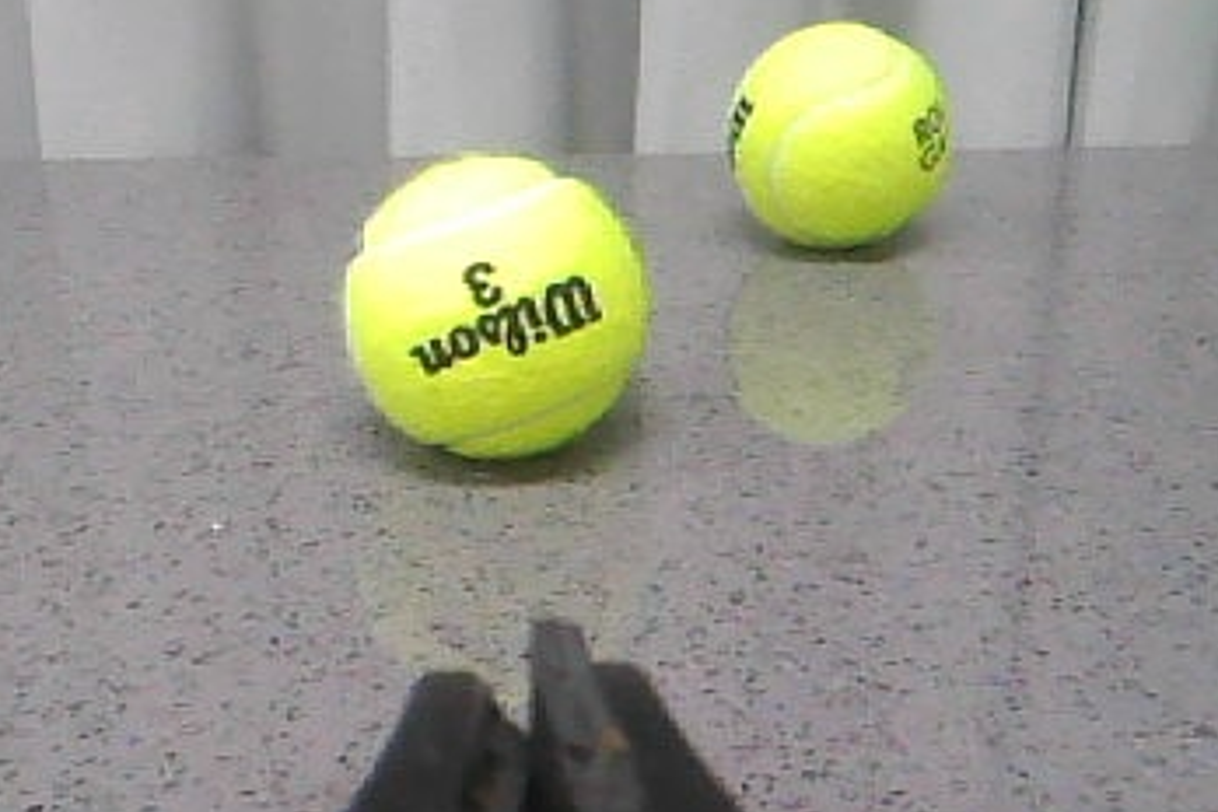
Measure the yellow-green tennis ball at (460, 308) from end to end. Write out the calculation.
True size ≈ 7.0 cm
Edge pixels: (344, 308), (649, 308)
Size in the image = 649 - 344 = 305 px
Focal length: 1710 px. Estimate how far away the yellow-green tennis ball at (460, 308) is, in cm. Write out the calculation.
Depth = focal length * true size / size in the image = 1710 * 7.0 / 305 = 39.2 cm
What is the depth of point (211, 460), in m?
0.418
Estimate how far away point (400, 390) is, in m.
0.385
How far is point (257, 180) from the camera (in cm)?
67.8
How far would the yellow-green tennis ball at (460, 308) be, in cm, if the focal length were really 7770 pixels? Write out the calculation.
Depth = focal length * true size / size in the image = 7770 * 7.0 / 305 = 178.3 cm
